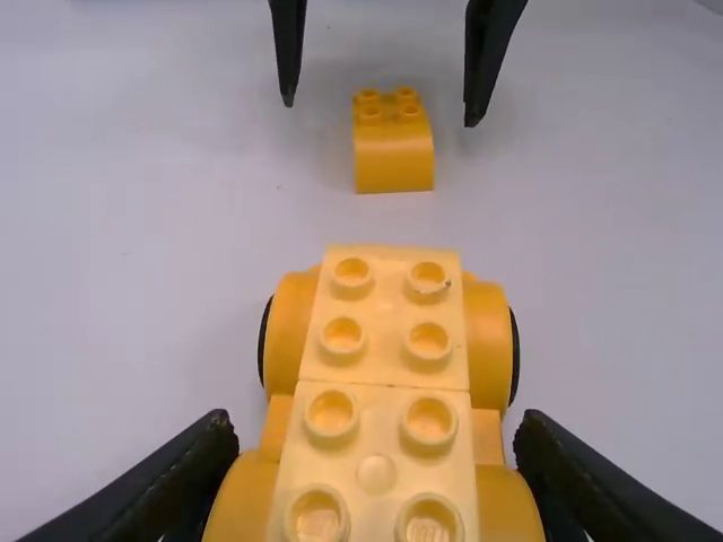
the surface at (164, 318) range from camera: 5.5 in
depth of the yellow plastic toy car located at (386, 311): 3.5 in
far object the surface at (441, 357) vs the surface at (199, 322): The surface at (199, 322)
more distant: the surface at (69, 117) or the surface at (114, 472): The surface at (69, 117)
the surface at (351, 251) depth from viewpoint: 3.9 in
